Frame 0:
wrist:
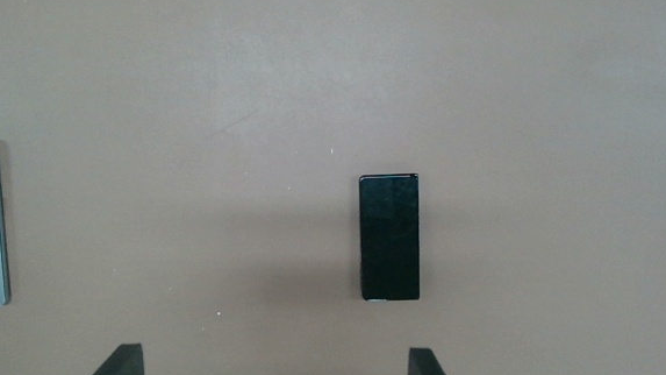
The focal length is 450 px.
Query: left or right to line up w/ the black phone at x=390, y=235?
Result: Right
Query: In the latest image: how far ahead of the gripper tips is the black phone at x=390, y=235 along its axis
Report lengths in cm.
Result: 38.7 centimeters
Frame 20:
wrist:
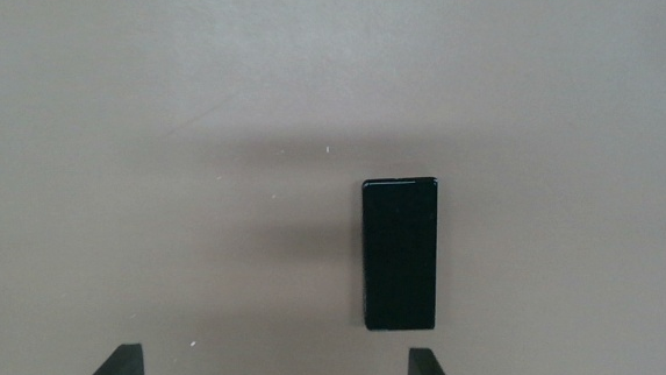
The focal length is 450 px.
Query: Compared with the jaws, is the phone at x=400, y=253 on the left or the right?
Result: Right
